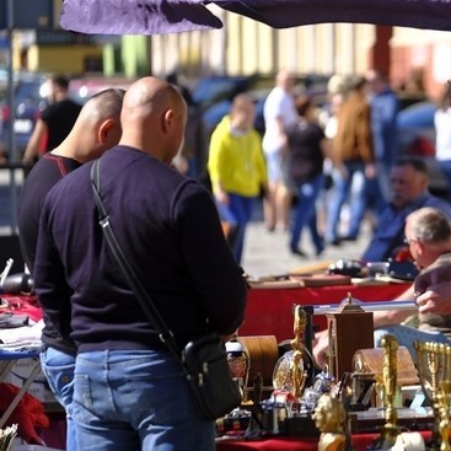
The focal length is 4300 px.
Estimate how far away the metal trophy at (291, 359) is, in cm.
1375.8
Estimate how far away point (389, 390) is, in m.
13.117
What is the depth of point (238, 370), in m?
14.180
